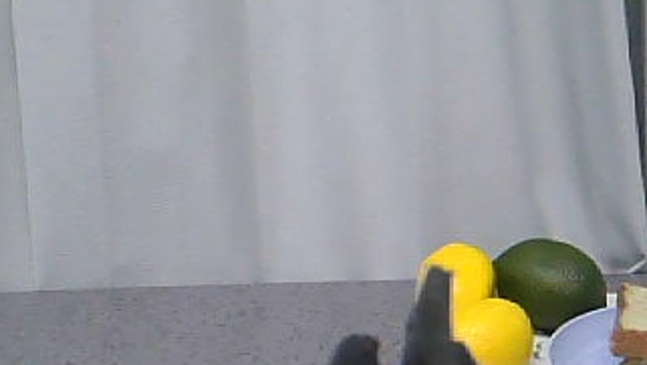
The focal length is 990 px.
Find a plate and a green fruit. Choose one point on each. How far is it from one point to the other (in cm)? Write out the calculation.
Plate: at (579, 355), depth ≈ 67.9 cm
Green fruit: at (547, 279), depth ≈ 72.8 cm
Gap across the image ≈ 5.0 cm
Depth gap = 72.8 - 67.9 = 4.9 cm
Distance = √(gap across the image² + depth gap²) = √(5.0² + 4.9²) = 7.0 cm
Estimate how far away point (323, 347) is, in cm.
73.2
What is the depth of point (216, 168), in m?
0.818
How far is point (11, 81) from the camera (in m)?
0.773
